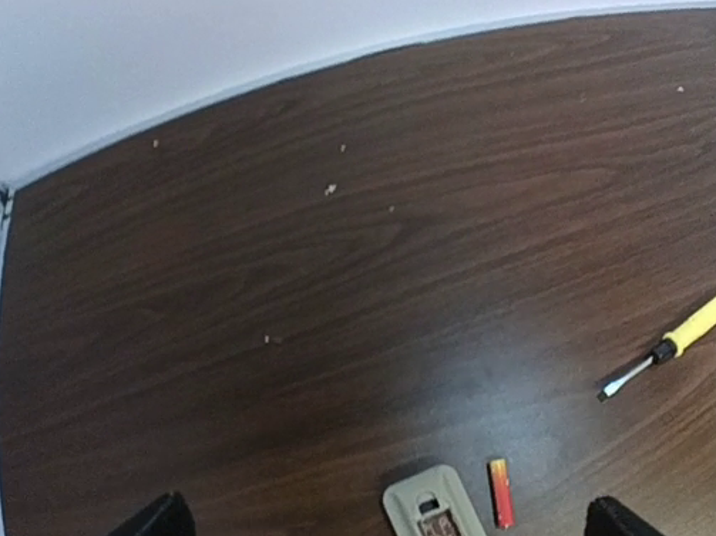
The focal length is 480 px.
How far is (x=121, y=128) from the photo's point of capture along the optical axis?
502mm

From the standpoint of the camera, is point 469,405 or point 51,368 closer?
point 469,405

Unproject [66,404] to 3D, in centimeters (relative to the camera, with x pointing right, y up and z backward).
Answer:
(-24.4, -11.1, -33.9)

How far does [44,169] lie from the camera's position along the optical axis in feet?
1.618

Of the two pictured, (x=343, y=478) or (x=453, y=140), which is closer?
(x=343, y=478)

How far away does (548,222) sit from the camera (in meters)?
0.368

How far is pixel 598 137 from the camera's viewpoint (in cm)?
41.0

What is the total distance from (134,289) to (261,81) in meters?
0.269

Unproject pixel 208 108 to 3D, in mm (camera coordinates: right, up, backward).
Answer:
(-165, 175, -492)

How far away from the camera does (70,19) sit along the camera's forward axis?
15.01 inches

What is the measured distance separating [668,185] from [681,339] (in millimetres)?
163

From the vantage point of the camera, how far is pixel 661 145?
0.398 m

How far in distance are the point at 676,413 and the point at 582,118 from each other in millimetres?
292

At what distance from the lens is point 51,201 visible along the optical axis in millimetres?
460

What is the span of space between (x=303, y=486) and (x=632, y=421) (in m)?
0.229

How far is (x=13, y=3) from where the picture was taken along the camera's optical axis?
34.0 cm

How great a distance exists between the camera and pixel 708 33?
1.625ft

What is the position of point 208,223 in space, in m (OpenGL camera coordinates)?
(-0.132, 0.039, -0.409)

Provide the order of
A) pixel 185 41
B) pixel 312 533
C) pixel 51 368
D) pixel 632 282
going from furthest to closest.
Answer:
pixel 185 41, pixel 51 368, pixel 632 282, pixel 312 533

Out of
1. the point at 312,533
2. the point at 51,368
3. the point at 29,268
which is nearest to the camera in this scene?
the point at 312,533

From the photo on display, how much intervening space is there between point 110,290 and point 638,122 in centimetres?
53.1

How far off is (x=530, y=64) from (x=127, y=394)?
50.8cm

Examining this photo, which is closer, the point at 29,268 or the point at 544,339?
the point at 544,339
